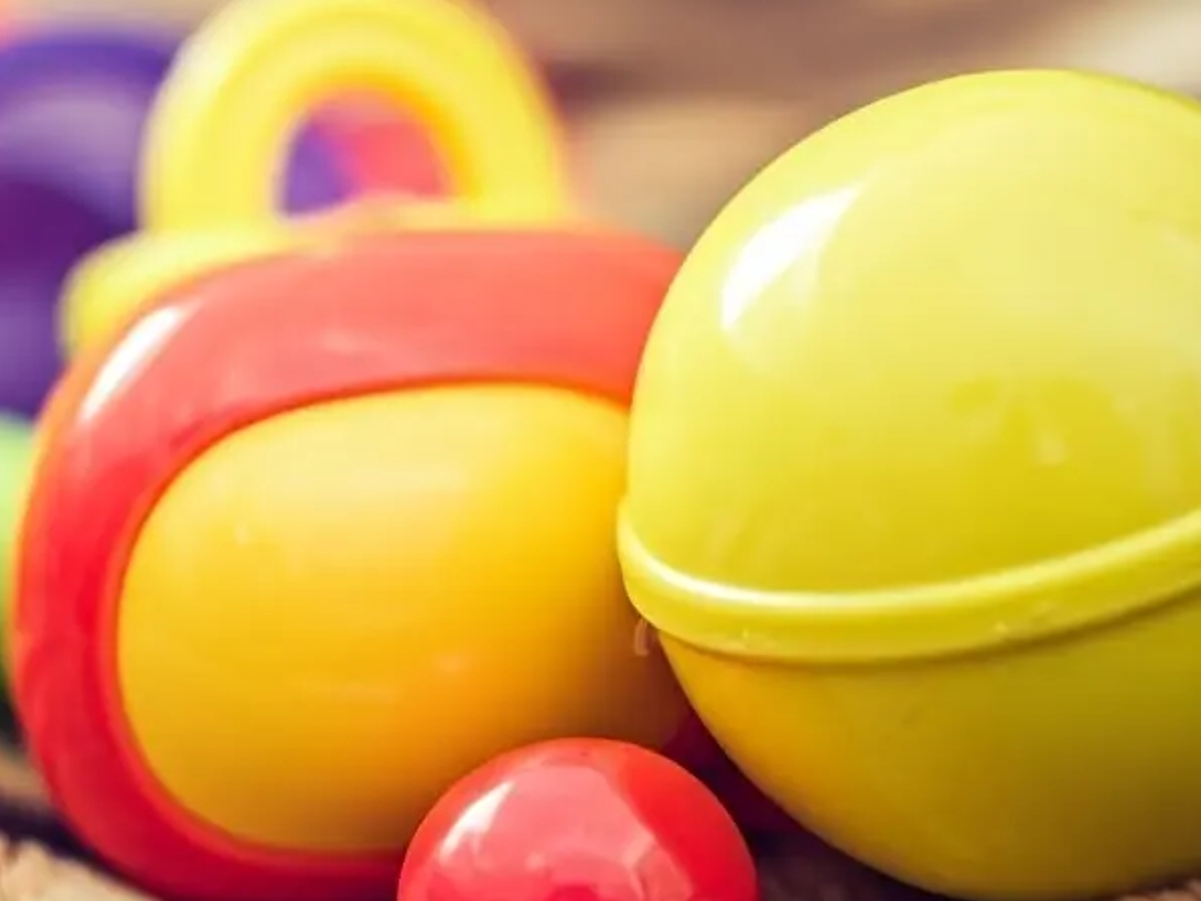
* **grip width for the red plastic casing:** 48 mm
* **estimated depth of the yellow ring toy @ (285, 87):** 287 mm
* **range to the red plastic casing:** 245 mm
